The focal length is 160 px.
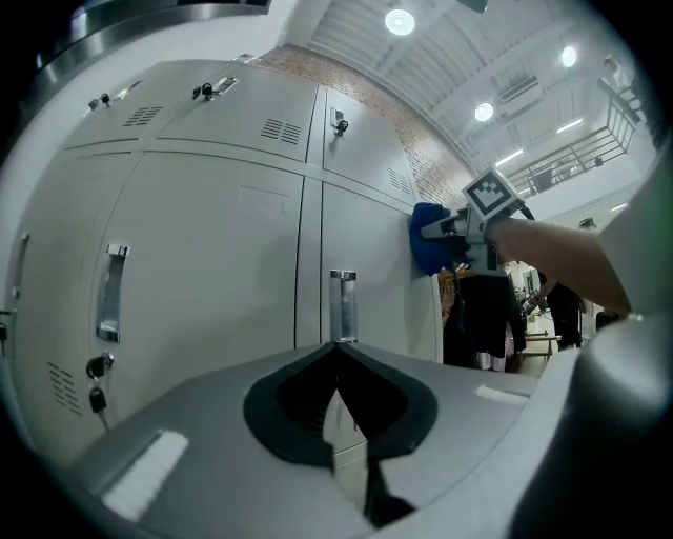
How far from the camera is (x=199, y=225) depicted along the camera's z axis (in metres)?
0.144

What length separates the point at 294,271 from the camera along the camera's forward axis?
0.188 m

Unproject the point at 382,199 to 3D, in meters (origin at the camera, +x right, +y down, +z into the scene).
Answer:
(0.091, -0.139, 0.302)

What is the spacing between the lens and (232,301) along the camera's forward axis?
0.147m

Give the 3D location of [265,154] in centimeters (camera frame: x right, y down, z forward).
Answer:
(-11.0, -17.5, 20.2)

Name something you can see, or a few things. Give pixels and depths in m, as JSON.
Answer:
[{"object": "door handle", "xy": [342, 305], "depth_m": 0.206}, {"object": "blue cloth", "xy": [421, 252], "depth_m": 0.298}]

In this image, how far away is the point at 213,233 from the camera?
0.494 feet

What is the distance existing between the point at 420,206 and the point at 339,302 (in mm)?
258

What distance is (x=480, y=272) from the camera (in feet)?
0.687

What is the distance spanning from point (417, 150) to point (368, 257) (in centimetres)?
249.0

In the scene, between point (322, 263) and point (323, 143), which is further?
point (323, 143)

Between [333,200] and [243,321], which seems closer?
[243,321]

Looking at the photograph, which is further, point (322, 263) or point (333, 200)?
point (333, 200)

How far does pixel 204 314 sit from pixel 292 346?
10.1cm

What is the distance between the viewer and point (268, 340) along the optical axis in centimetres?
15.5

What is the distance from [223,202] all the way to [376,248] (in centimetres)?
23.3

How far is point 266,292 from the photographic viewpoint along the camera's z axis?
166mm

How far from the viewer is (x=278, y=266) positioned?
17.9 cm
